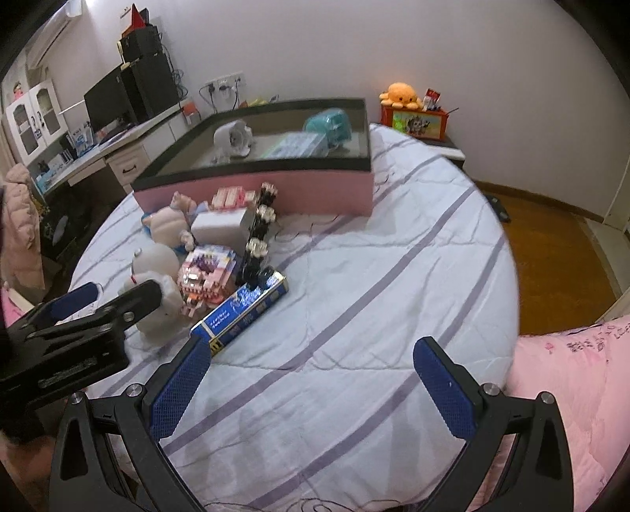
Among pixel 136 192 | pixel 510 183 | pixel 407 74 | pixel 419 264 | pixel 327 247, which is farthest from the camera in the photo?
pixel 510 183

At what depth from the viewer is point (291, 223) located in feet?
0.71

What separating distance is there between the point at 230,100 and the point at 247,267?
1.39 metres

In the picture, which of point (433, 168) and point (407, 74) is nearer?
point (433, 168)

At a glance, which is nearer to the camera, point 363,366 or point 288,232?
point 363,366

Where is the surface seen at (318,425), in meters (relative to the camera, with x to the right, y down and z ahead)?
(0.004, 0.085, 0.113)

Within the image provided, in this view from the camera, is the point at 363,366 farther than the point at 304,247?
No

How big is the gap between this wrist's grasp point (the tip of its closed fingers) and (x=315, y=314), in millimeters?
30

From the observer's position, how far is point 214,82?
38.84 inches

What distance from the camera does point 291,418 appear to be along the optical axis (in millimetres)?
117

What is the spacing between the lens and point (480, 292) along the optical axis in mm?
148

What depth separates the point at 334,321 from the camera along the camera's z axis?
15.3 centimetres

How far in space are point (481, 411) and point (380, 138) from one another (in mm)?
360

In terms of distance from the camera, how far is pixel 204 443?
10.8 centimetres

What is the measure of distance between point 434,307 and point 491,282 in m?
0.06

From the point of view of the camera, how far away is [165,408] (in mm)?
63

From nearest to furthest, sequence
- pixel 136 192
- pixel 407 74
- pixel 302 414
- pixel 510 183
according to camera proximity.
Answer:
1. pixel 302 414
2. pixel 136 192
3. pixel 407 74
4. pixel 510 183

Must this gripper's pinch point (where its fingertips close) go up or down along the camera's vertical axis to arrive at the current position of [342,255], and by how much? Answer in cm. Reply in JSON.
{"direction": "up", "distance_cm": 4.8}

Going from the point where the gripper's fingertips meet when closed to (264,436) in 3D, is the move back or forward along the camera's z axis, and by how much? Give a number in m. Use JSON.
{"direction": "back", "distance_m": 0.018}

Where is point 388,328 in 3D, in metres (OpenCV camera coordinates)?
(0.049, 0.037, 0.144)

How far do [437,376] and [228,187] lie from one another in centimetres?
21.8

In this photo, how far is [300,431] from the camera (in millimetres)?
112

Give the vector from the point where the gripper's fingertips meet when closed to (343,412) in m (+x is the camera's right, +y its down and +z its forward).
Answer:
(0.017, 0.041, -0.013)

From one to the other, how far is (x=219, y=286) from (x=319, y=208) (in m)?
0.11

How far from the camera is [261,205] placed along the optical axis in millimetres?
187

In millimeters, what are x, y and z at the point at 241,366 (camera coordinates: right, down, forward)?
(-43, 60, 140)

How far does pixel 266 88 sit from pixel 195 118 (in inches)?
17.37
